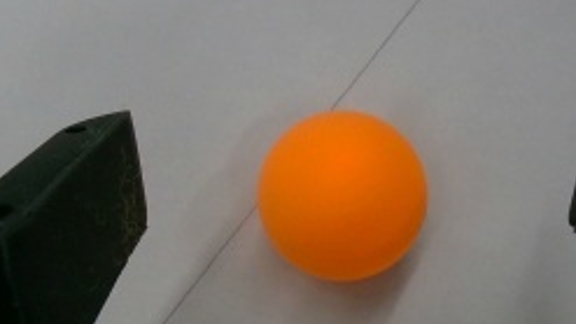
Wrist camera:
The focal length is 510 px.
(1) Set the gripper width for the orange ball near x=341, y=187: how wide is it?
[A] 4cm [B] 2cm [C] 7cm
Solution: [A] 4cm
(2) Depth to the orange ball near x=341, y=187, please.
[A] 1cm [B] 10cm [C] 5cm [D] 2cm
Solution: [B] 10cm
